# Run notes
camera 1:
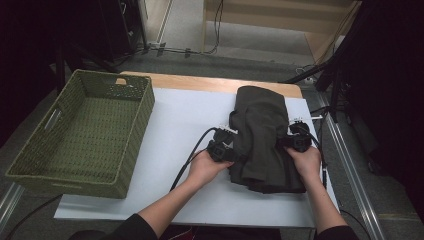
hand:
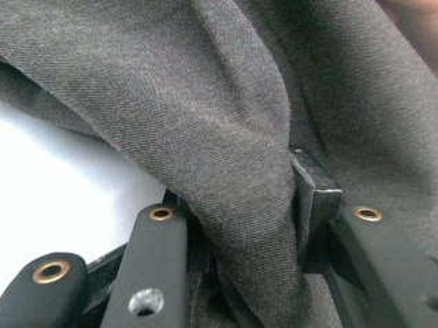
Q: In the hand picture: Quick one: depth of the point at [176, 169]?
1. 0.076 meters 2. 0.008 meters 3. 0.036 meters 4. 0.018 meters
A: 1
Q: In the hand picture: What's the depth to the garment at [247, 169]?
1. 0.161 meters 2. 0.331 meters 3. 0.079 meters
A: 3
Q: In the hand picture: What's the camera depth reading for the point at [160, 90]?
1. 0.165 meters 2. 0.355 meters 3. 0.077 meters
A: 3
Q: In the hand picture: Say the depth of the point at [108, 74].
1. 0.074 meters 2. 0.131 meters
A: 1
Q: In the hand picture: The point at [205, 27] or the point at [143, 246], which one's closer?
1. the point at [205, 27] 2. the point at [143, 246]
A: 2
